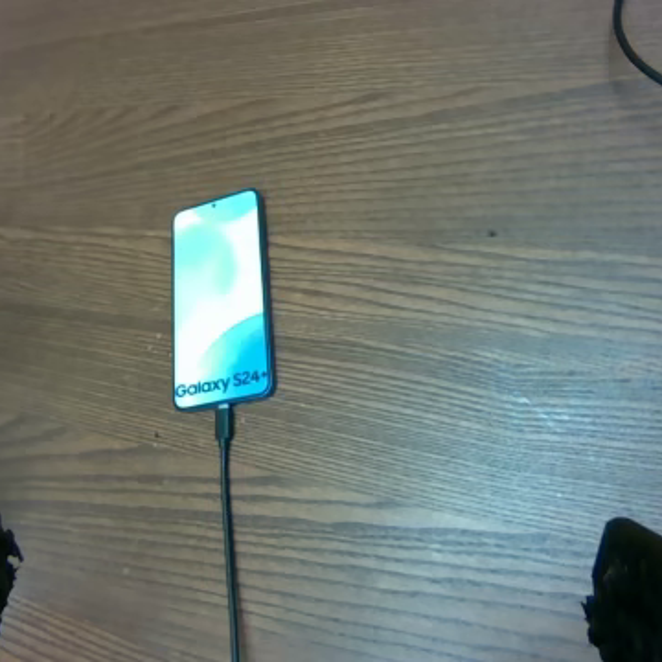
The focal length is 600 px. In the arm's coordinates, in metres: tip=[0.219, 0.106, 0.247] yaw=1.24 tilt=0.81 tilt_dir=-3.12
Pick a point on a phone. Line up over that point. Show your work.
Phone: at (223, 333)
Where the gripper would land: (469, 535)
Error right in the picture ≈ -0.156 m
Error up in the picture ≈ 0.129 m
Picture right, in the arm's axes = (cos(yaw), sin(yaw)) = (cos(1.24), sin(1.24)) = (0.325, 0.946)
Picture up, in the arm's axes = (-sin(yaw), cos(yaw)) = (-0.946, 0.325)
Move = error right × picture right + error up × picture up = -0.156 × (0.325, 0.946) + 0.129 × (-0.946, 0.325) = (-0.173, -0.106) m
New position = tip + move = (0.219, 0.106) + (-0.173, -0.106) = (0.046, 0.000) m
Distance to move = √((-0.173)² + (-0.106)²) = 0.203 m
Lined up already (within 0.02 m)? 0.203 ≥ 0.02, so no
